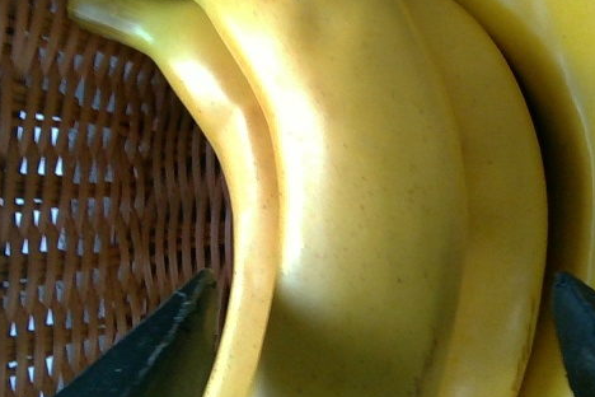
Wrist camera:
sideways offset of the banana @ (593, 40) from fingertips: 4.9 centimetres to the right
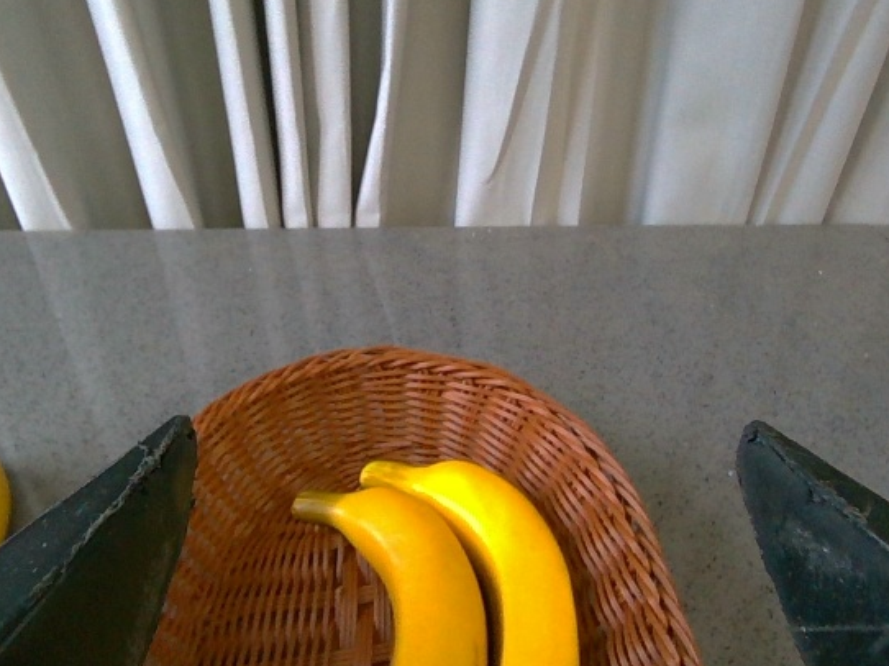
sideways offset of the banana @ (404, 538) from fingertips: 1.2 centimetres to the left
